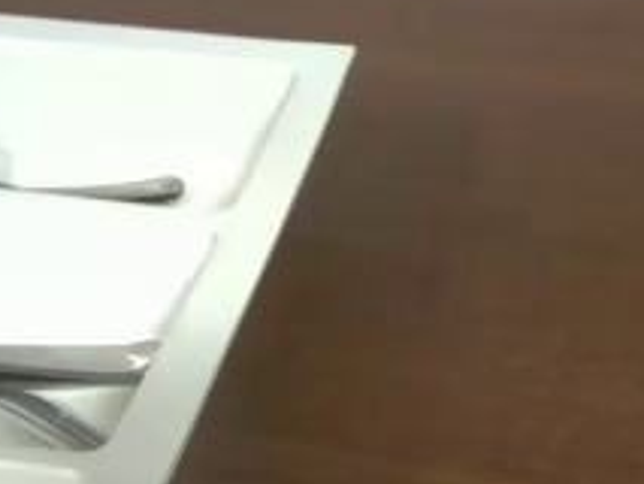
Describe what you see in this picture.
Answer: The corner of a pale cutlery tray, with some metal utensils in its compartments, rests on a dark brown surface.
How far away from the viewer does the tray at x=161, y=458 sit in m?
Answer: Approximately 0.239 metres
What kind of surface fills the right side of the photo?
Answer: A dark brown, wood-like surface
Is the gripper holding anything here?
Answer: No gripper can be seen in the photo, so I can't tell whether it's holding anything.
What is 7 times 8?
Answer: 7 times 8 is 56.
